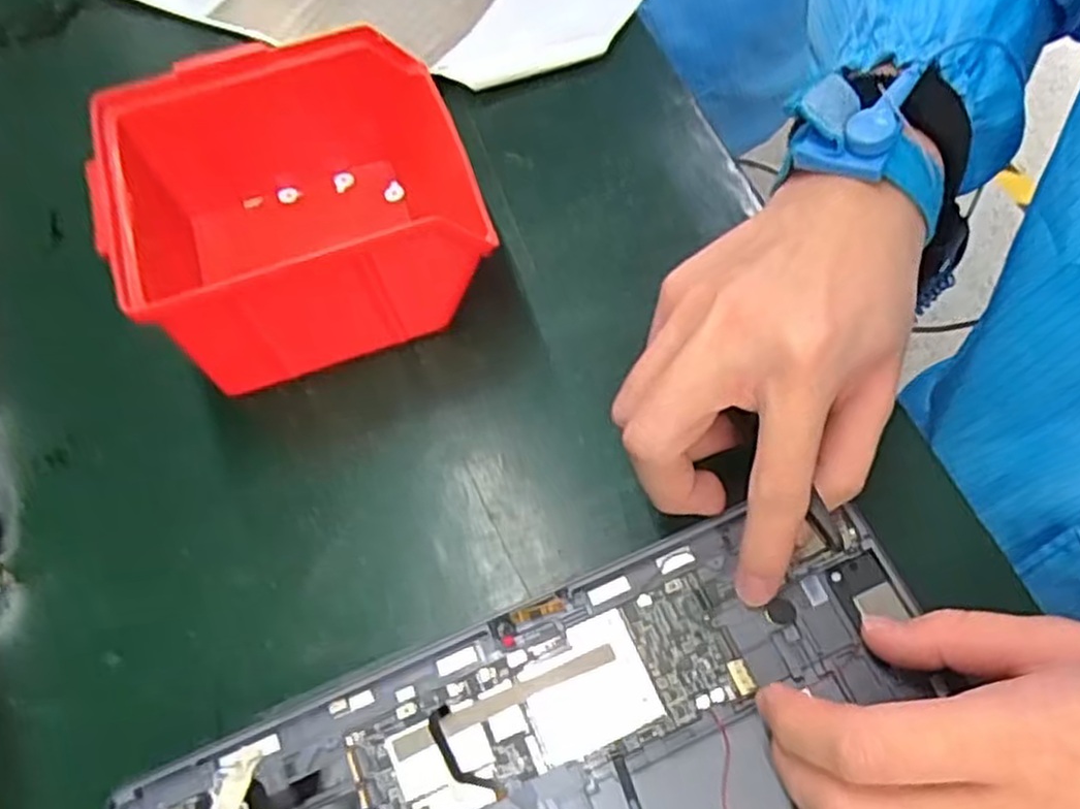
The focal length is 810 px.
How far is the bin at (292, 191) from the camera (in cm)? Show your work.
Edges: (105, 262), (464, 143)
Actual span: about 15.8 cm
Span in pixels = sqrt((464 - 105)^2 + (262 - 143)^2) = 378 px
Distance from the camera = focal length * actual span / span in pixels = 810 * 15.8 / 378 = 33.9 cm
